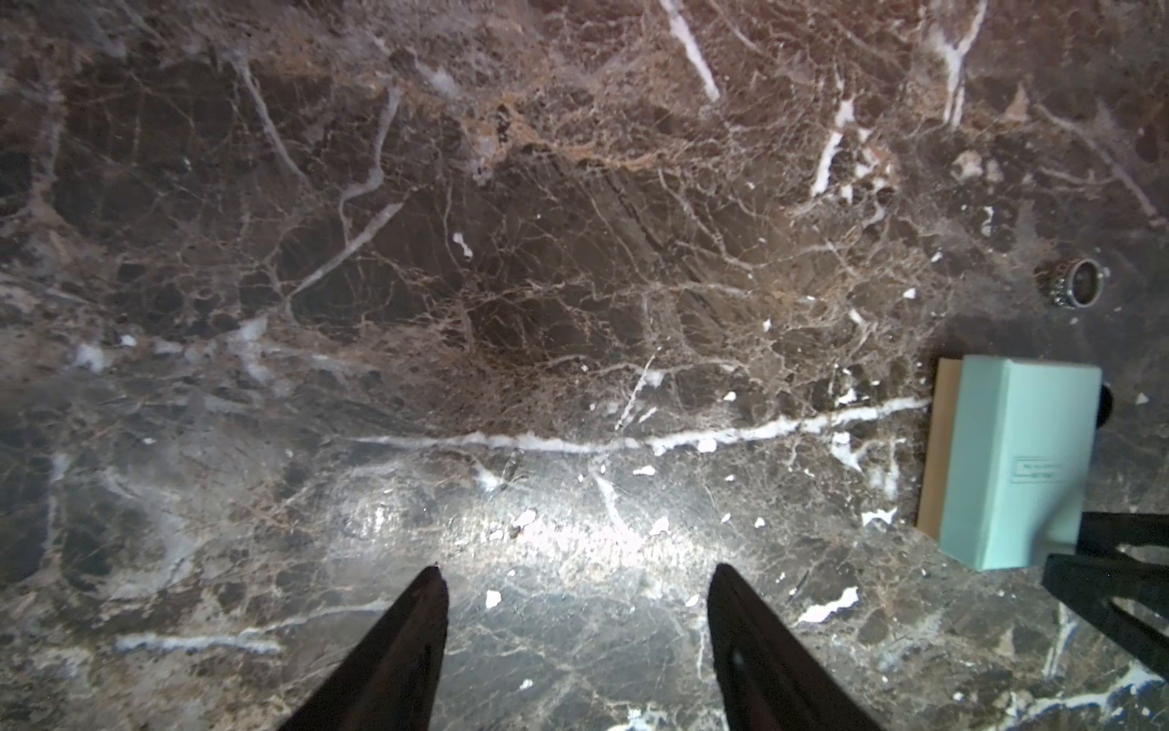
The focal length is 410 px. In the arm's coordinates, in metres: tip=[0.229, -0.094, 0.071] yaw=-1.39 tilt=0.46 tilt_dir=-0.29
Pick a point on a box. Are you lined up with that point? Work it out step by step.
Box: at (1012, 424)
Going straight down, the gripper lands at: (538, 488)
Error right in the picture ≈ 0.179 m
Error up in the picture ≈ 0.020 m
Picture right, in the arm's axes = (cos(yaw), sin(yaw)) = (cos(-1.39), sin(-1.39)) = (0.180, -0.984)
Picture up, in the arm's axes = (-sin(yaw), cos(yaw)) = (0.984, 0.180)
Move = error right · picture right + error up · picture up = 0.179 · (0.180, -0.984) + 0.020 · (0.984, 0.180) = (0.052, -0.173) m
Goal = tip + move = (0.229, -0.094) + (0.052, -0.173) = (0.281, -0.267) m
Length of the move = √(0.052² + (-0.173)²) = 0.181 m
Lined up (within 0.02 m)? 0.181 ≥ 0.02, so no
